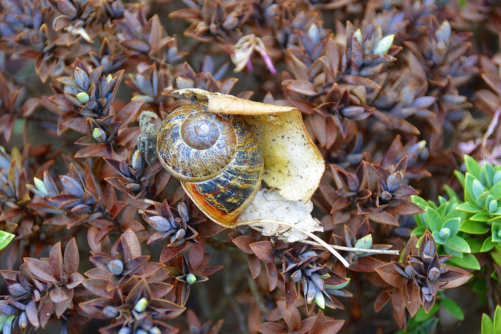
Q: What's the depth of the pale yellow dried leaf at [274, 142] in this frame?
(a) 0.013 meters
(b) 0.026 meters
(c) 0.116 meters
(d) 0.055 meters
A: (c)
Q: What's the depth of the green leaf at [470, 188] in this frame?
(a) 0.115 meters
(b) 0.073 meters
(c) 0.046 meters
A: (a)
Q: What's the depth of point [199, 199] in this frame?
(a) 0.107 meters
(b) 0.053 meters
A: (a)
Q: What's the depth of the snail shell at [212, 160] in this frame?
(a) 0.069 meters
(b) 0.106 meters
A: (b)
Q: What's the depth of point [464, 136] in this frame?
(a) 0.146 meters
(b) 0.040 meters
(c) 0.076 meters
(d) 0.021 meters
A: (a)
Q: What's the depth of the stem at [300, 230] in this frame?
(a) 0.073 meters
(b) 0.108 meters
A: (b)
Q: How far is the green leaf at [470, 188] located from the stem at [300, 230]?
(a) 0.083 meters
(b) 0.025 meters
(c) 0.046 meters
(d) 0.014 meters
A: (c)
